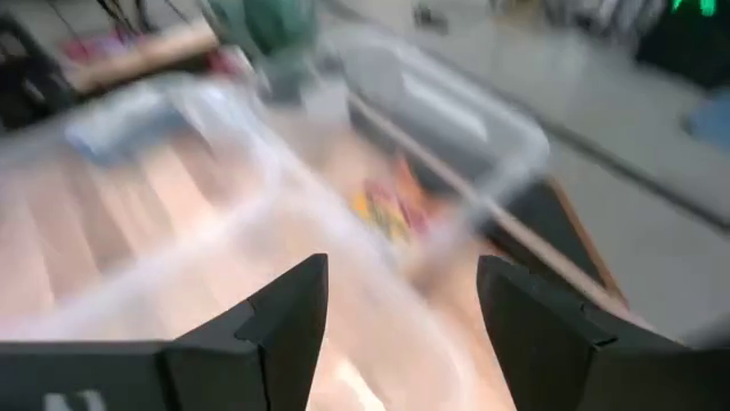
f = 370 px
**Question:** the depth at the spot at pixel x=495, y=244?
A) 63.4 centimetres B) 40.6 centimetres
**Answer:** B

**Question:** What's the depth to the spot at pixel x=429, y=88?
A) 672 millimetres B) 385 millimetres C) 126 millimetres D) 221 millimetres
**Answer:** B

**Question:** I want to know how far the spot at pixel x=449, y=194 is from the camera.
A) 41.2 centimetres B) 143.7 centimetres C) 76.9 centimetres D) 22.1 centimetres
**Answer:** A

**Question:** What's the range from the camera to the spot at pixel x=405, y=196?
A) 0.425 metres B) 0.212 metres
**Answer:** A

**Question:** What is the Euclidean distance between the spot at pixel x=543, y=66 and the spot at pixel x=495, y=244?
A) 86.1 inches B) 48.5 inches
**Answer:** A

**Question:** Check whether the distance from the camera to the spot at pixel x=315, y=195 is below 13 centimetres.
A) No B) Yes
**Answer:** A

